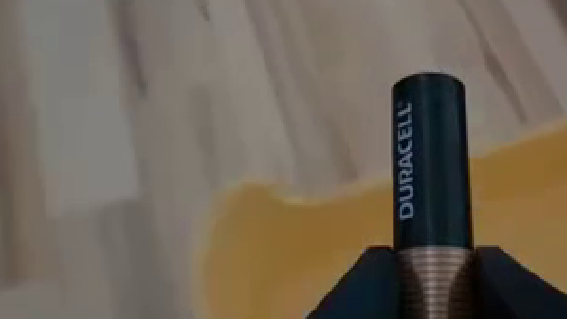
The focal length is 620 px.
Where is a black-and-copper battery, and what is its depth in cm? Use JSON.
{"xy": [431, 177], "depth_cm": 10.4}
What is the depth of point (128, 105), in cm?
30.3
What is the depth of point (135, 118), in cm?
30.0
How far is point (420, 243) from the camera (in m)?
0.099
